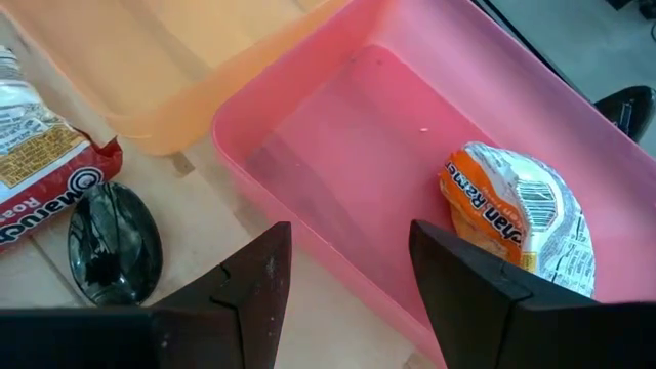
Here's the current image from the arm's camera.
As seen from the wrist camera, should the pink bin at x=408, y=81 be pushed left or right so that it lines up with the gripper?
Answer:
left
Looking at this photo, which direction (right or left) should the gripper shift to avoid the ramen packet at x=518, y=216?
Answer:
left
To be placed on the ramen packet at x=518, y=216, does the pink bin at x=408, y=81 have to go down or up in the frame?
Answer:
down
